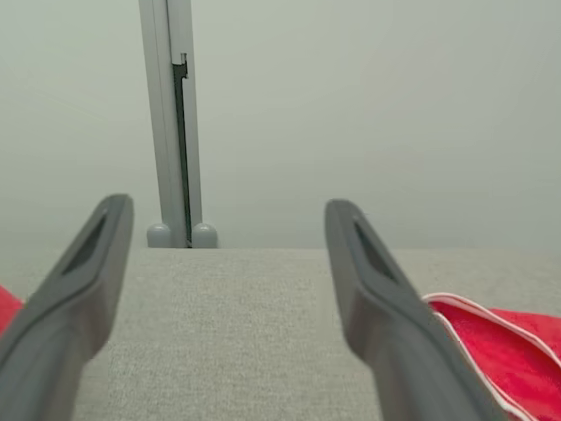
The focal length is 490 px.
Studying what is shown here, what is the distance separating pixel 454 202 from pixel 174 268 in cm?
46.1

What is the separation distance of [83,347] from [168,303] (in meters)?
0.300

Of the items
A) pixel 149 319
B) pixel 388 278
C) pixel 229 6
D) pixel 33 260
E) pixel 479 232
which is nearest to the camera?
pixel 388 278

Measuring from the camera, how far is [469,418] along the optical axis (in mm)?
65

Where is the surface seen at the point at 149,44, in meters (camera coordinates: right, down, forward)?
(-0.176, -0.224, 0.631)

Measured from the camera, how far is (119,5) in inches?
23.89

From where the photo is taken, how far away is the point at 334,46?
63.3 cm

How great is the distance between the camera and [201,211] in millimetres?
739

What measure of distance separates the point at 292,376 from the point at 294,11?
1.548 feet

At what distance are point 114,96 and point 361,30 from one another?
345mm

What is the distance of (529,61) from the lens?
64.2 centimetres

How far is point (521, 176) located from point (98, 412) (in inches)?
25.27

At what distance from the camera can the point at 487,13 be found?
617mm

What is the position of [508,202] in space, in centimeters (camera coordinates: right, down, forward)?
(32.4, -1.3, 72.7)

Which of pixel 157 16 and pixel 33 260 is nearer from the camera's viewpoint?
pixel 33 260

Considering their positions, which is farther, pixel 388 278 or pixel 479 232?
pixel 479 232

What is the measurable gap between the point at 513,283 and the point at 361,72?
1.123ft

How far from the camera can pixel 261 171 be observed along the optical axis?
27.91 inches

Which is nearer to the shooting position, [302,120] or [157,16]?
[157,16]

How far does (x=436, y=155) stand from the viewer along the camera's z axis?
27.49 inches

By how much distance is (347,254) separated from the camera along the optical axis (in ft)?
0.302

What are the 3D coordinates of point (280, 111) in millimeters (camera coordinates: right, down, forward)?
(-1, -138, 670)

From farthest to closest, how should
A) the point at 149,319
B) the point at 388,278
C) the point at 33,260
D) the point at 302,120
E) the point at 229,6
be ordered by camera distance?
1. the point at 302,120
2. the point at 229,6
3. the point at 33,260
4. the point at 149,319
5. the point at 388,278
